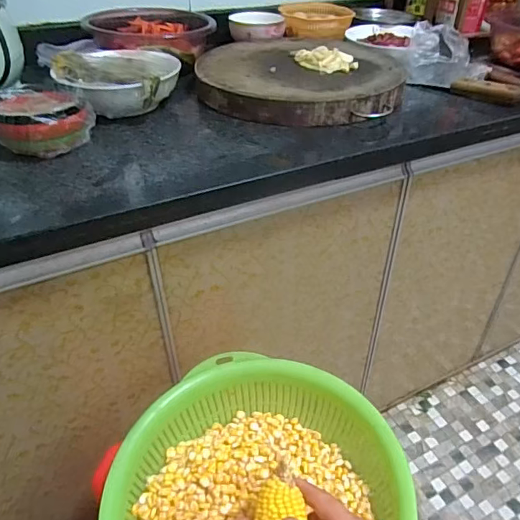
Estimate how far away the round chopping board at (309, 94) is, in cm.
77.9
